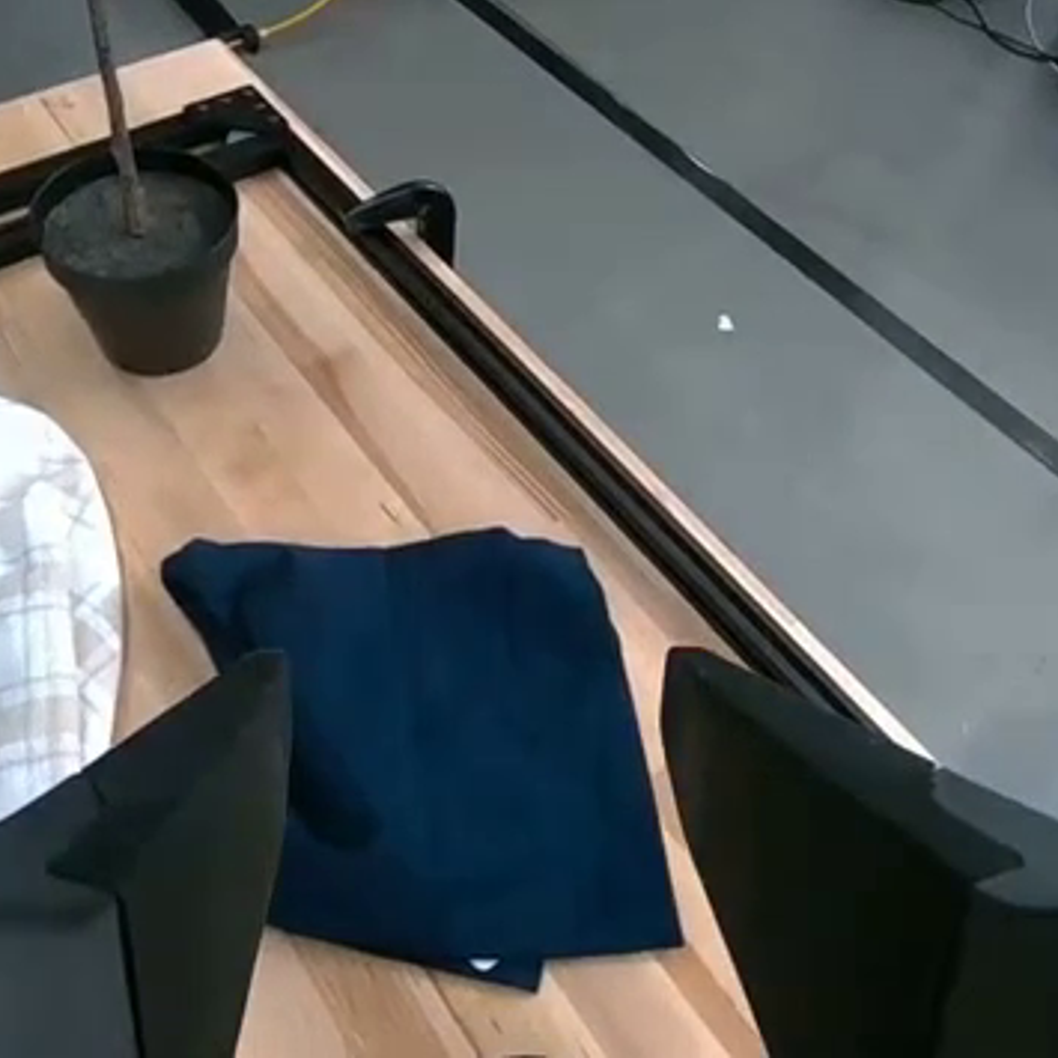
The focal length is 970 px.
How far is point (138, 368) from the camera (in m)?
0.615
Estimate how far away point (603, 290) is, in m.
1.972
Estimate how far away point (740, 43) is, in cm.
254.4
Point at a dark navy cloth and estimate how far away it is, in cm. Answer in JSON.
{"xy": [475, 844], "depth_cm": 44.4}
